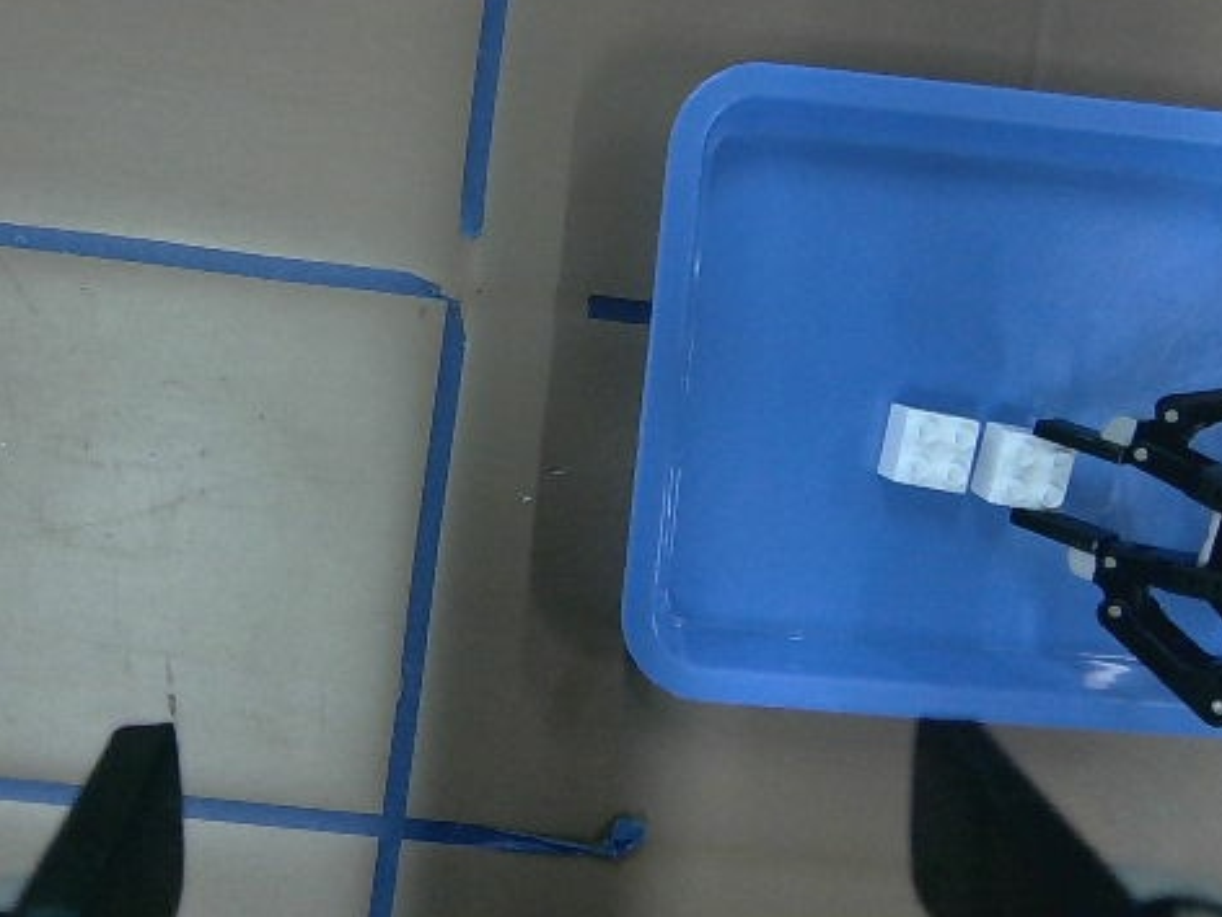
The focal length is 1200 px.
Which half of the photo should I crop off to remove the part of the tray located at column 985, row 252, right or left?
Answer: Right.
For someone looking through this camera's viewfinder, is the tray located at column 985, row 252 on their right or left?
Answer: Right.
